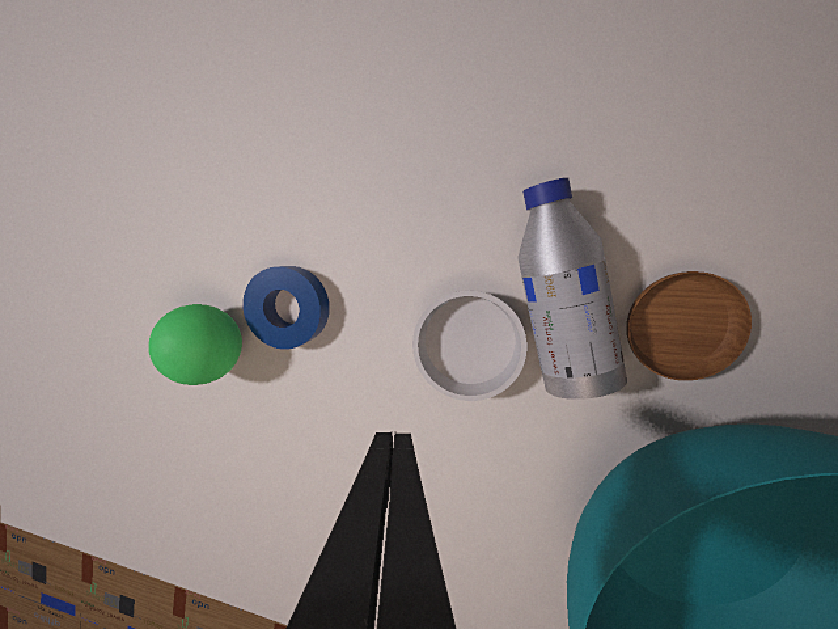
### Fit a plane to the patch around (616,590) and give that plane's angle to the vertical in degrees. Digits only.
43

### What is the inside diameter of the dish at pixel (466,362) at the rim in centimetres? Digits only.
8

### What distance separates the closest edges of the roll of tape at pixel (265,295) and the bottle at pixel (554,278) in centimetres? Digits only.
16

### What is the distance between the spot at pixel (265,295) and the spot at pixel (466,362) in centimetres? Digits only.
17

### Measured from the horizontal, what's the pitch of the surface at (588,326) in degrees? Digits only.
9

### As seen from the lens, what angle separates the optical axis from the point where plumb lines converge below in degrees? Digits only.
14

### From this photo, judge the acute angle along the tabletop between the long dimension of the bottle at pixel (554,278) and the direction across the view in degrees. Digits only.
76

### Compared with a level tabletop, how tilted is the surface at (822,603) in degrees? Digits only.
49

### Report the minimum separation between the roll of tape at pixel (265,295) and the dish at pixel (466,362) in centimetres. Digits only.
8

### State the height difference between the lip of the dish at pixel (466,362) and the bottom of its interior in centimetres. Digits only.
2

